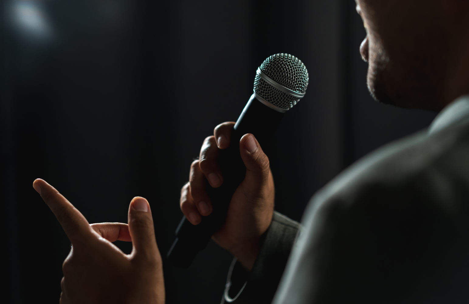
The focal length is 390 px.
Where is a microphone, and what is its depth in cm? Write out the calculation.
Position in the image: (258, 122)
Edges: (177, 265), (294, 57)
Span in the image = sqrt((294 - 177)^2 + (265 - 57)^2) = 239 px
Real span: about 23.4 cm
Depth = focal length * real span / span in the image = 390 * 23.4 / 239 = 38.2 cm
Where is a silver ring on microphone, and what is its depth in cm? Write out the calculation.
Position in the image: (279, 85)
Edges: (256, 72), (301, 98)
Span in the image = sqrt((301 - 256)^2 + (98 - 72)^2) = 52 px
Real span: about 4.9 cm
Depth = focal length * real span / span in the image = 390 * 4.9 / 52 = 36.8 cm
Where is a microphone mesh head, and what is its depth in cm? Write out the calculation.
Position in the image: (282, 76)
Edges: (270, 102), (294, 56)
Span in the image = sqrt((294 - 270)^2 + (102 - 56)^2) = 52 px
Real span: about 5.0 cm
Depth = focal length * real span / span in the image = 390 * 5.0 / 52 = 37.5 cm
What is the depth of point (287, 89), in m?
0.367
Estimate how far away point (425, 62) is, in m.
0.277
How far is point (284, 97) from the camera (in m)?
0.368
